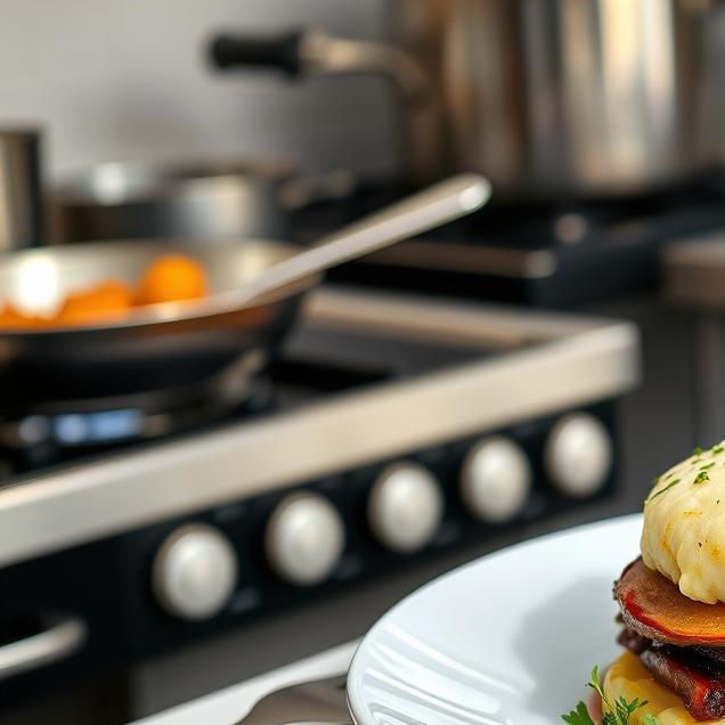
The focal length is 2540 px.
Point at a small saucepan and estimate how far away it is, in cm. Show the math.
Location: (188, 200)
Opposite edges: (55, 206), (351, 188)
Apparent size = √((351 - 55)² + (206 - 188)²) = 297 px
True size ≈ 20.5 cm
Distance from the camera = focal length · true size / apparent size = 2540 · 20.5 / 297 = 175.3 cm
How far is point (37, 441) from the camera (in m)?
1.460
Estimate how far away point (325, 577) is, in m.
1.482
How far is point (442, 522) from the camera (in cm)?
154.9
